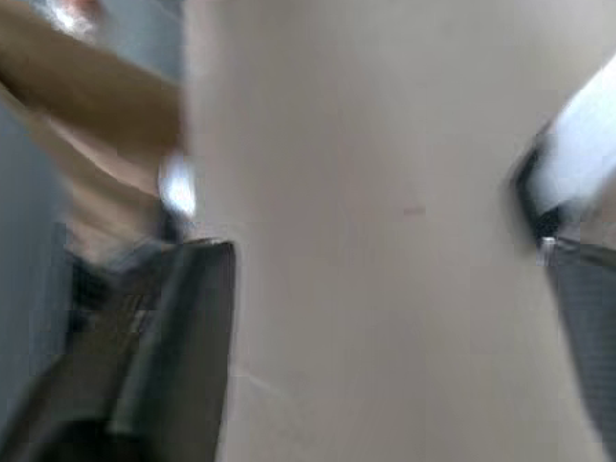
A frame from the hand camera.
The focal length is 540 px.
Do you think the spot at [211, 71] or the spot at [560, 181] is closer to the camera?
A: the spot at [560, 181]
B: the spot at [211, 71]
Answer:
A
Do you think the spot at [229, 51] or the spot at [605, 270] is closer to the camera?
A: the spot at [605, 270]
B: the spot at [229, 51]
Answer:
A
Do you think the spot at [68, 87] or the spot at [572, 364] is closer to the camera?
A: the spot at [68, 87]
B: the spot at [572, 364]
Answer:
B
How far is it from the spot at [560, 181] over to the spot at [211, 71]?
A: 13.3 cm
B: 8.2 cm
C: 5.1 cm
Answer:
A
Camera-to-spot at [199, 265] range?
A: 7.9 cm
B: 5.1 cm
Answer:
A
